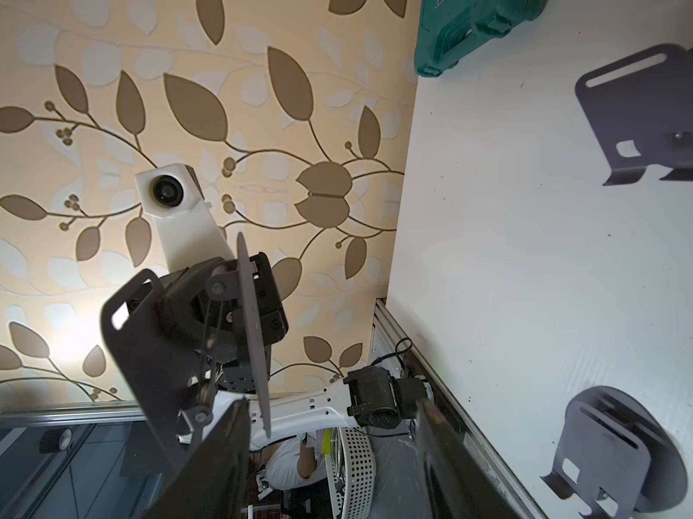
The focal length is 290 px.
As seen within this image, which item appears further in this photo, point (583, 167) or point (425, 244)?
point (425, 244)

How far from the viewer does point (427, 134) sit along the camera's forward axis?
1.921ft

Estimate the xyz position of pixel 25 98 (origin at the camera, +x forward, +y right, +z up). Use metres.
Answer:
(0.537, -0.638, 0.297)

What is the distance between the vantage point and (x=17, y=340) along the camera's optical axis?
0.66 meters

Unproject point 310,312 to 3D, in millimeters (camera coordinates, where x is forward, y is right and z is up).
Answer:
(806, -101, -137)

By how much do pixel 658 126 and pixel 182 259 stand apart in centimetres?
34.2

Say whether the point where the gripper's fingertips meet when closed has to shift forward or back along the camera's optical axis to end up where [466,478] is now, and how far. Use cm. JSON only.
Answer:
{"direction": "back", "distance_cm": 2.6}

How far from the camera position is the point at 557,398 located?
0.32 metres

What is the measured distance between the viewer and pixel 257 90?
620 mm

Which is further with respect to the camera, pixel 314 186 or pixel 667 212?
pixel 314 186

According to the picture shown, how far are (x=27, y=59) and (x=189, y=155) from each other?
0.32 metres

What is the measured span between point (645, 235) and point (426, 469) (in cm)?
28.0

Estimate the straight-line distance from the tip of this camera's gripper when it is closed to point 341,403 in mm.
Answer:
440

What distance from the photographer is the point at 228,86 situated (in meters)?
0.61

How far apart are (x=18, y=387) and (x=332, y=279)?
832 millimetres

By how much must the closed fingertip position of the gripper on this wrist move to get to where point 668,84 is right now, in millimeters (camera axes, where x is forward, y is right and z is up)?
(83, 193, 145)

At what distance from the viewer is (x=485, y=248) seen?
1.394ft

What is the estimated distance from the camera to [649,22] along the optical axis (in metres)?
0.25

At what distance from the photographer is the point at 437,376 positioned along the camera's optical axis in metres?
0.54

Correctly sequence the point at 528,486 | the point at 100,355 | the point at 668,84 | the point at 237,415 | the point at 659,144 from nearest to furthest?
the point at 237,415
the point at 668,84
the point at 659,144
the point at 528,486
the point at 100,355

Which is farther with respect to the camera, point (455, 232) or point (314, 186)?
point (314, 186)

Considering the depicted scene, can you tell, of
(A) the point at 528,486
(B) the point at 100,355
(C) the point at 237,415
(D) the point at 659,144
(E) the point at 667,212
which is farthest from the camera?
(B) the point at 100,355

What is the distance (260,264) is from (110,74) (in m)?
0.62

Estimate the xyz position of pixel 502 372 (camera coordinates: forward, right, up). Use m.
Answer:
(0.392, 0.200, -0.136)

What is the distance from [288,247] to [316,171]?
0.626 ft

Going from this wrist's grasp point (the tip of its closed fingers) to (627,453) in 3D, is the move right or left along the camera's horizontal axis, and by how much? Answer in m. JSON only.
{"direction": "right", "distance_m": 0.223}

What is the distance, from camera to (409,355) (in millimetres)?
617
